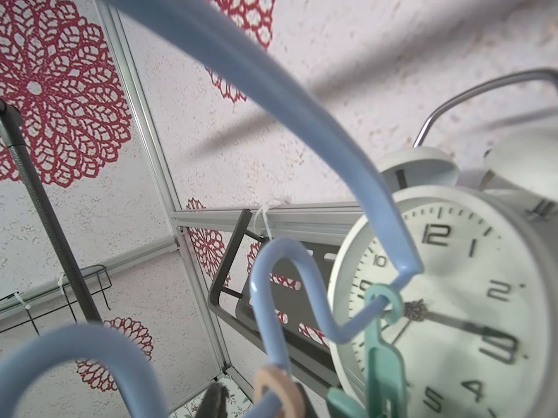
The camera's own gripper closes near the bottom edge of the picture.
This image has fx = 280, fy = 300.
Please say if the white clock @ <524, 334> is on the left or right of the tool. In the photo, the white clock @ <524, 334> is found to the right of the gripper.
